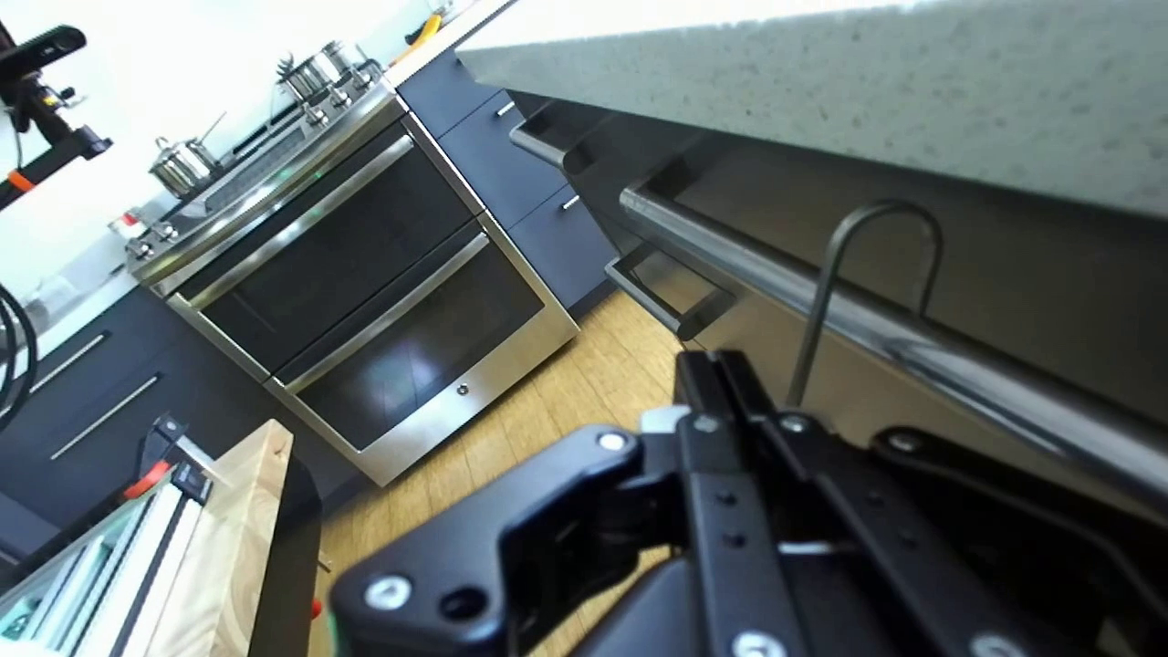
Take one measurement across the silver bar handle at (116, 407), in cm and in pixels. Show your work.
Physical size ~ 33.1 cm
Edges: (50, 460), (159, 375)
Size in pixels = sqrt((159 - 50)**2 + (460 - 375)**2) = 138 px
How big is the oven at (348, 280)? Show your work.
Physical size ~ 74.0 cm
Edges: (283, 198), (463, 424)
Size in pixels = sqrt((463 - 283)**2 + (424 - 198)**2) = 289 px
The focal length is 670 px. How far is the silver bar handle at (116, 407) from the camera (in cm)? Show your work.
Distance from the camera = focal length * physical size / size in pixels = 670 * 33.1 / 138 = 160.7 cm
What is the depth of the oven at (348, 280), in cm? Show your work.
Distance from the camera = focal length * physical size / size in pixels = 670 * 74.0 / 289 = 171.6 cm
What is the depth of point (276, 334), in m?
1.66
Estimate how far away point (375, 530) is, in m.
1.77
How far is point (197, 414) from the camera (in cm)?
169.4
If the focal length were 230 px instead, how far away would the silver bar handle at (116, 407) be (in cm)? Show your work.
Distance from the camera = focal length * physical size / size in pixels = 230 * 33.1 / 138 = 55.2 cm
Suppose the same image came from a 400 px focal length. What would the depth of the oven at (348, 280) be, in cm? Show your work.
Distance from the camera = focal length * physical size / size in pixels = 400 * 74.0 / 289 = 102.4 cm
